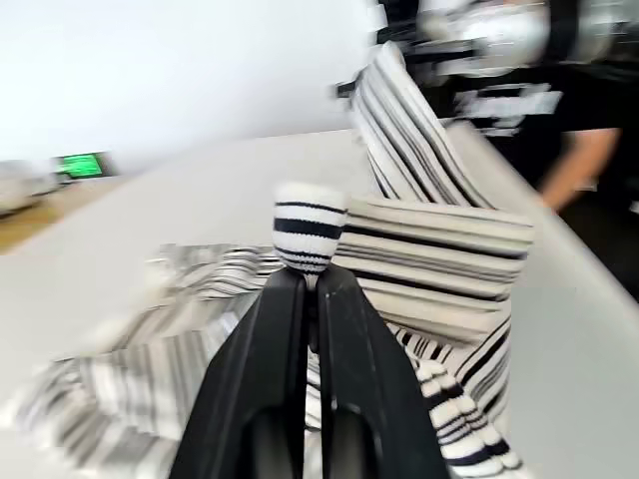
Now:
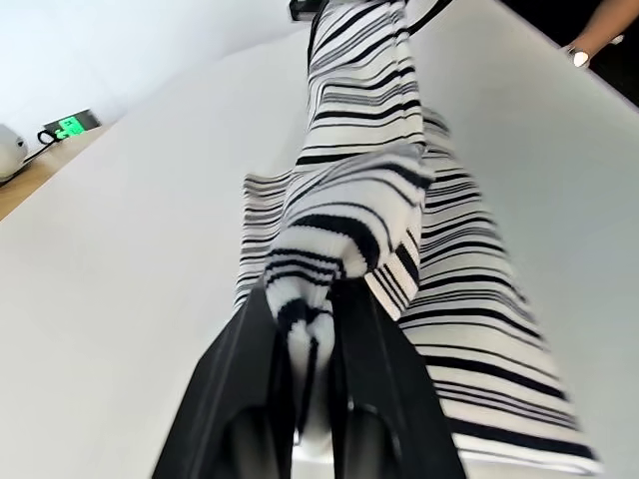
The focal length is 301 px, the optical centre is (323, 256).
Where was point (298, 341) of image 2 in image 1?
moved
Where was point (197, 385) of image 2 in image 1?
on the gripper
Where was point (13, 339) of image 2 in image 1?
out of view
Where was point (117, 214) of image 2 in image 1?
[118, 278]
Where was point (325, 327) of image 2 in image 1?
moved
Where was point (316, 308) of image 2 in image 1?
moved
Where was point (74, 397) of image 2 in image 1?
out of view
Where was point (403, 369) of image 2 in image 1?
on the gripper
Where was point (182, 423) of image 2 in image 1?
on the gripper
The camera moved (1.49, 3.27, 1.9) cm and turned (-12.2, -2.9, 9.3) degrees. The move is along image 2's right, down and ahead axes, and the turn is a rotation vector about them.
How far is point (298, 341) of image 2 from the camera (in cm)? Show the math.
In image 1: it moved, so can't triangulate
Estimated depth ≈ 6.0 cm
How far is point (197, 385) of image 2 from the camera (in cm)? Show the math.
In image 1: it moves with the camera, so can't triangulate
Estimated depth ≈ 5.7 cm
